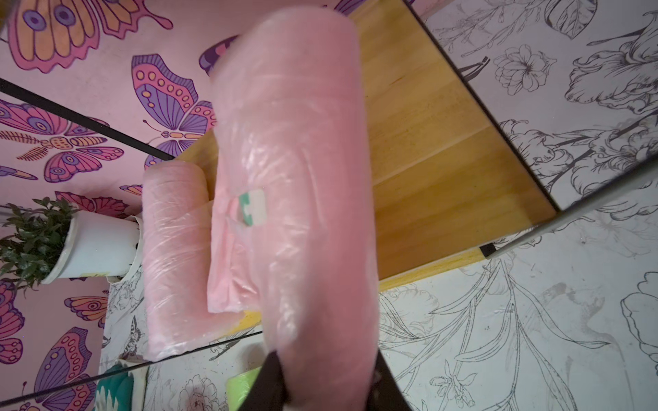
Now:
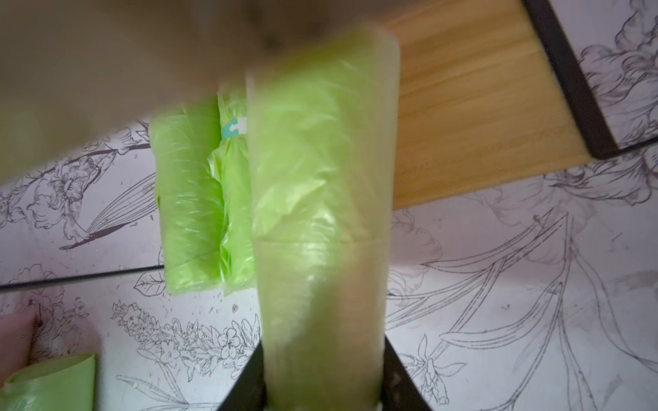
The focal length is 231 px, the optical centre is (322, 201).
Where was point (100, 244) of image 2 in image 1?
[234, 350]
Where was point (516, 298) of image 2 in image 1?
[490, 320]
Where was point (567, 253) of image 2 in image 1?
[509, 284]
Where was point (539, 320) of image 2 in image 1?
[509, 332]
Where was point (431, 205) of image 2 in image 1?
[423, 274]
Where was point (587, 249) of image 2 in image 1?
[519, 279]
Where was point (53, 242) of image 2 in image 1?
[204, 356]
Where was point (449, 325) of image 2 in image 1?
[458, 349]
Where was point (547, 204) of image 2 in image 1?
[487, 257]
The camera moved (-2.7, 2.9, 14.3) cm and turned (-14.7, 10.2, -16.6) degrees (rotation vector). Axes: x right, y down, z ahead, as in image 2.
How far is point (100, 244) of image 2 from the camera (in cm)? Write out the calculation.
In image 1: (234, 350)
Lens distortion: small, but non-square pixels can throw off triangulation
Estimated depth ≈ 24.2 cm
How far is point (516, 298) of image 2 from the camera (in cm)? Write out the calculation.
In image 1: (490, 320)
Lens distortion: small, but non-square pixels can throw off triangulation
Estimated depth ≈ 14.8 cm
